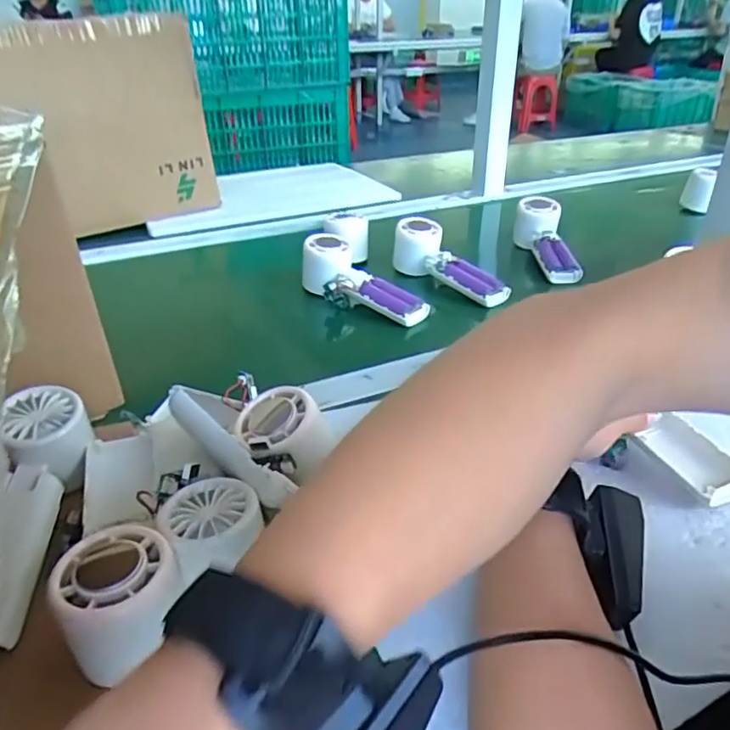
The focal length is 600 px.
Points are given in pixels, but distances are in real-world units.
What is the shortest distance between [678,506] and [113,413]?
407 mm

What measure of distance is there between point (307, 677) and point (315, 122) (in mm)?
1782

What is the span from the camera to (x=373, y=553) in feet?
0.624

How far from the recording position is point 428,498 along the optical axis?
20.7 centimetres

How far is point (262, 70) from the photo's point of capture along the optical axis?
171.9cm

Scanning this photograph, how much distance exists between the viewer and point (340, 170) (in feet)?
3.627

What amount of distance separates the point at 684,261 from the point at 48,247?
0.381 metres

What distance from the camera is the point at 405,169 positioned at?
1186mm

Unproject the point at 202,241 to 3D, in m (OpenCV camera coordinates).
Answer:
(-0.226, -0.172, 0.839)

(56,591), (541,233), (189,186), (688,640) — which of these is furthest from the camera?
(189,186)

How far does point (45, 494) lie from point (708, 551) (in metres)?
0.396

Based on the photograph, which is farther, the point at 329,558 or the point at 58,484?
the point at 58,484

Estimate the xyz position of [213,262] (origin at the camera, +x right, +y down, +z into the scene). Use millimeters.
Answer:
(-212, -143, 844)

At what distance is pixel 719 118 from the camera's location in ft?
4.832

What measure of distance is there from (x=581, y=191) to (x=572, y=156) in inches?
16.53

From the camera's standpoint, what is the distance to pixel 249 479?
0.343 meters

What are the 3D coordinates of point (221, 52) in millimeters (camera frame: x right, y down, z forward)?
(-405, -885, 1707)

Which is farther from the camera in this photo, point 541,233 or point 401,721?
point 541,233

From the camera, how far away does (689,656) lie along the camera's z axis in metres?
0.299

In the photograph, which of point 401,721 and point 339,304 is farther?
point 339,304

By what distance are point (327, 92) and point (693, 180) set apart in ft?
3.700

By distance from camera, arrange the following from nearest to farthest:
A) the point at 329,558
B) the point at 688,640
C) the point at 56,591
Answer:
the point at 329,558, the point at 56,591, the point at 688,640

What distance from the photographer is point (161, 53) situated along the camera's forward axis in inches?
31.45
